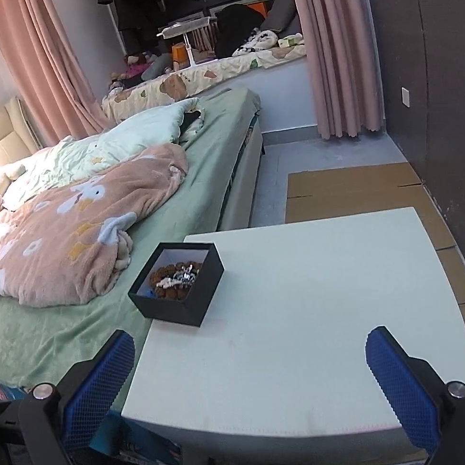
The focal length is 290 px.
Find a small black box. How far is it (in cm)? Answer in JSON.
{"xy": [173, 315], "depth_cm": 41.2}
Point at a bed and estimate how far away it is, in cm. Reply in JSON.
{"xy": [206, 185], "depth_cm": 79.0}
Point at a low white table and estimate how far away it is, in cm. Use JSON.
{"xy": [297, 348], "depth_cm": 35.1}
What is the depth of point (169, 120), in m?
1.028
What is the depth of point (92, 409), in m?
0.069
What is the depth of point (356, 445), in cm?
30.6
